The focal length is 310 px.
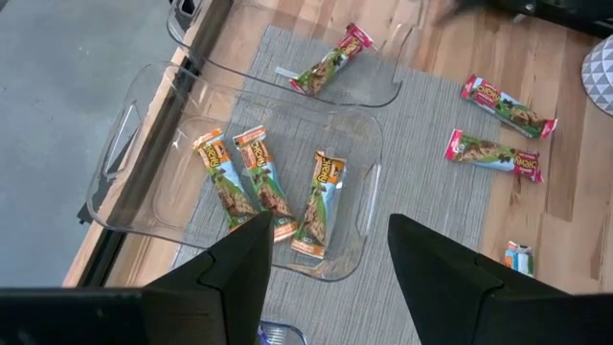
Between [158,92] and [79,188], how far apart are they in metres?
1.03

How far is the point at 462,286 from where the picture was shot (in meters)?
0.07

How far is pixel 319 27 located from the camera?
45.1 centimetres

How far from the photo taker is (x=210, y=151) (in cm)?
37.9

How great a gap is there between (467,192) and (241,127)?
0.31 metres

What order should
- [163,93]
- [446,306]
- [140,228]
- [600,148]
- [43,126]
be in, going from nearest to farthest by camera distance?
[446,306] → [140,228] → [163,93] → [600,148] → [43,126]

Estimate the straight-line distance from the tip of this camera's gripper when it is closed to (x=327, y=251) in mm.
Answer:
280

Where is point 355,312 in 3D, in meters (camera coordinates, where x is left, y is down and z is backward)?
(-0.056, 0.162, -0.366)

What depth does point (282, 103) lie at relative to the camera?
0.42 m

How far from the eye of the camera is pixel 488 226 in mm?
404

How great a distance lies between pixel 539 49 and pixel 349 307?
0.48 meters

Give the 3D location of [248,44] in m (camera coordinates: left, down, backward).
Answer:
(0.085, -0.185, -0.435)

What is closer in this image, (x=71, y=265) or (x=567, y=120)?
(x=71, y=265)

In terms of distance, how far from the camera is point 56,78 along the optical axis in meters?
1.26

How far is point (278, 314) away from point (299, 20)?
399mm

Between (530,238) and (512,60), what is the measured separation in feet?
0.87

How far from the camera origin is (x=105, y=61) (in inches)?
50.92

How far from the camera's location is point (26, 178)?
3.796 ft

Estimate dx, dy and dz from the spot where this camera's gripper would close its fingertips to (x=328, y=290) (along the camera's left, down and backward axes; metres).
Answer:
(-0.013, 0.118, -0.260)

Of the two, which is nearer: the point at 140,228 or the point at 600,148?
the point at 140,228

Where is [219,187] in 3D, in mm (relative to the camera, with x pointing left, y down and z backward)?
(105, 13, -367)

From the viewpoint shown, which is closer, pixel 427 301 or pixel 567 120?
pixel 427 301

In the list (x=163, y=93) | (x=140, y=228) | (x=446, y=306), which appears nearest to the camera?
(x=446, y=306)

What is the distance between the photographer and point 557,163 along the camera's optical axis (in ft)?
1.42

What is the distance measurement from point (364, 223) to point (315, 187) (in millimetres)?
79

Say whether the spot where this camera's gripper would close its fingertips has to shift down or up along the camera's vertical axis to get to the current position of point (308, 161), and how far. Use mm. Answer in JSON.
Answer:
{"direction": "up", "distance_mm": 38}

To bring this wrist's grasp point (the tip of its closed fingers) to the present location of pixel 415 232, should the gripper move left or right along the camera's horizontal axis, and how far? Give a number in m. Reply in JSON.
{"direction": "right", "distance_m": 0.021}
